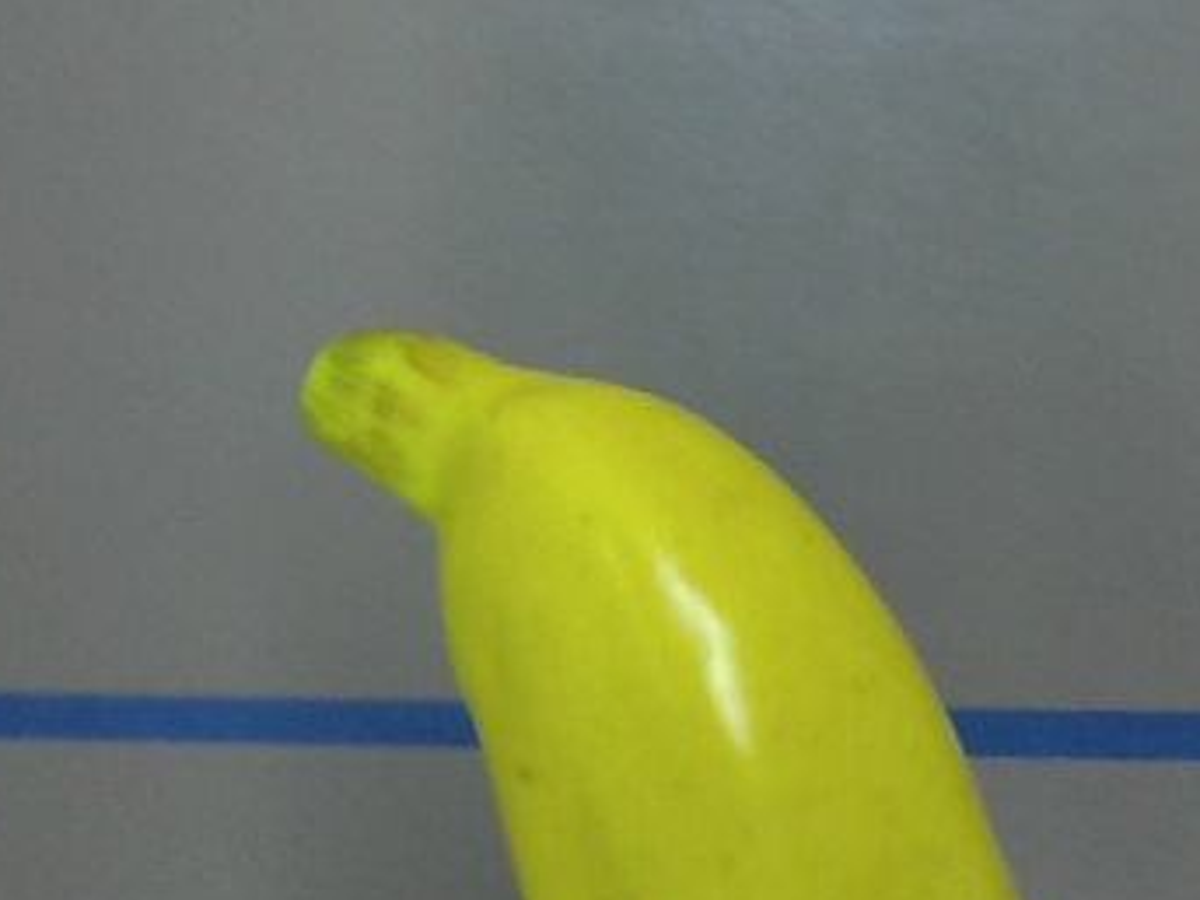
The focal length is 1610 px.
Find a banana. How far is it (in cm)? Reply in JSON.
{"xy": [753, 849], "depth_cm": 12.3}
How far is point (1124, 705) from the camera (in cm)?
35.2
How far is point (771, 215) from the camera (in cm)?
38.4
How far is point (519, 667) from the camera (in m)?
0.142
